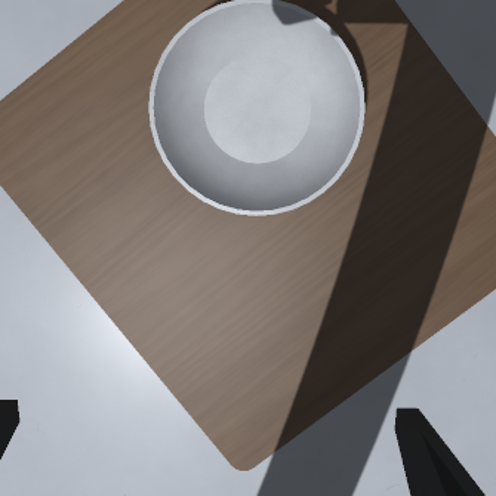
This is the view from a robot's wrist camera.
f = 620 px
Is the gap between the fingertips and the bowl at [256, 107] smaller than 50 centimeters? Yes.
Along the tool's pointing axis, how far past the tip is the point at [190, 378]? 29.1 centimeters.
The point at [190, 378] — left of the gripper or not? Yes.
